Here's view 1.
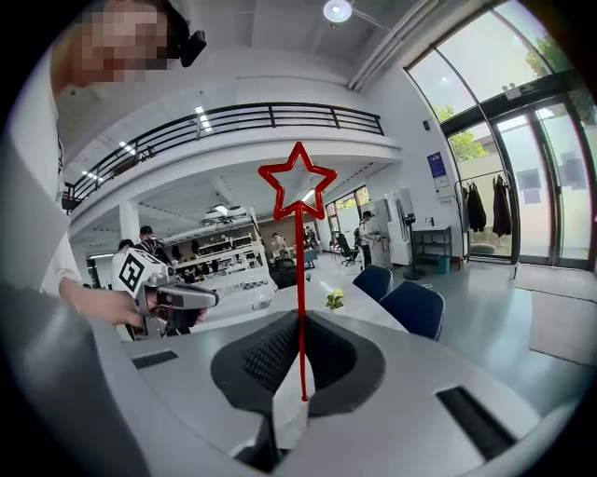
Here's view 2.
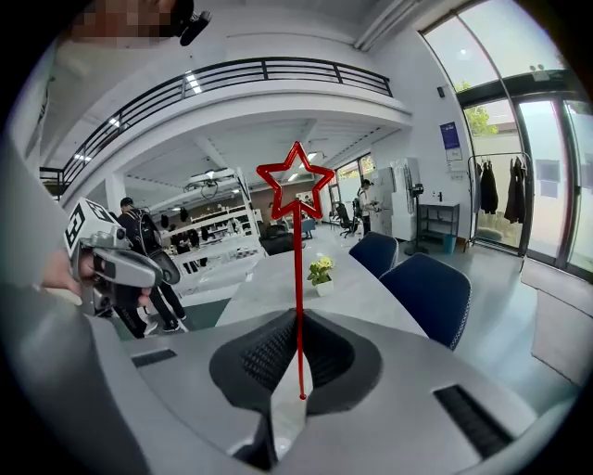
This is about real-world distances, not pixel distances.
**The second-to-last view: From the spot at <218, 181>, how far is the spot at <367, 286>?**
Straight line: 3.13 m.

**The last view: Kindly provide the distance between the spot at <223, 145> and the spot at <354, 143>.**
Around 3.93 m.

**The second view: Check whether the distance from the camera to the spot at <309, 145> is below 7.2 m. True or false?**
true

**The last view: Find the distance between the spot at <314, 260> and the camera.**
0.94 m.

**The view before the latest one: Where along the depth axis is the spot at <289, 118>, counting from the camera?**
Its depth is about 2.32 m.

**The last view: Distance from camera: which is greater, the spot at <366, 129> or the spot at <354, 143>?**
Looks like the spot at <354, 143>.

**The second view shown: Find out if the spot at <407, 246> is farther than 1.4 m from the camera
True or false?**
true

